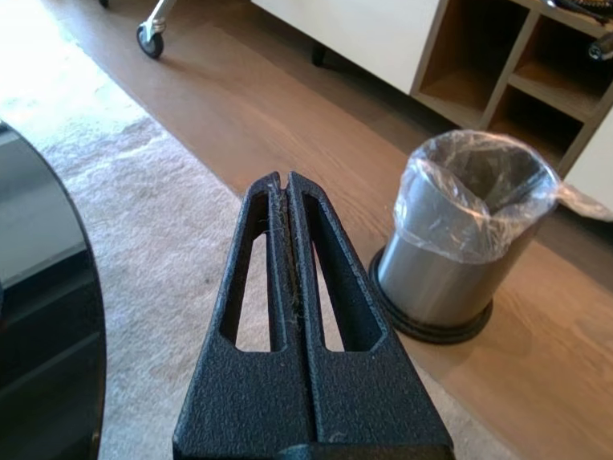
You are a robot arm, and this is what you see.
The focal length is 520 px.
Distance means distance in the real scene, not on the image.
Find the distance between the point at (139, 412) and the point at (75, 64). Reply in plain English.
The actual distance between the point at (139, 412) and the point at (75, 64) is close to 104.6 cm.
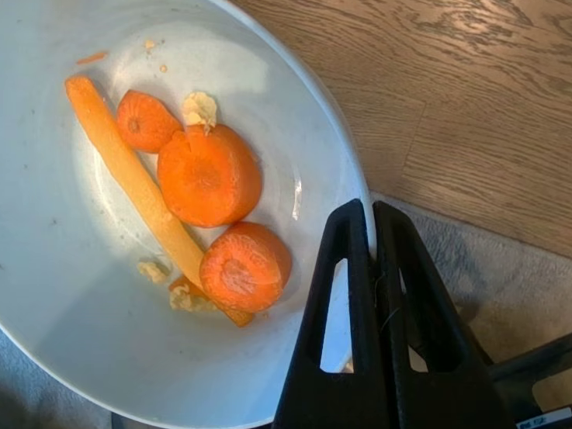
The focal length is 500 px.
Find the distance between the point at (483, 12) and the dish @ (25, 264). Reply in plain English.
The actual distance between the point at (483, 12) and the dish @ (25, 264) is close to 62.9 cm.
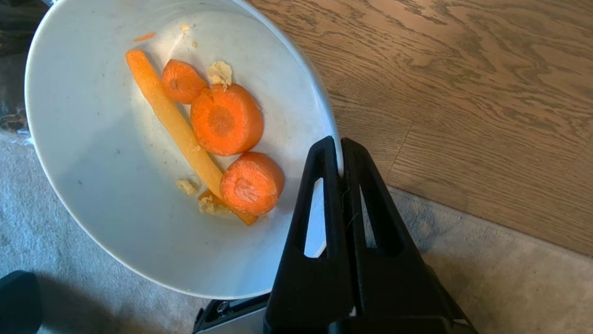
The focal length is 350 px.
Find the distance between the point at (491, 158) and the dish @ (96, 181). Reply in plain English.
The actual distance between the point at (491, 158) and the dish @ (96, 181) is close to 67.5 cm.
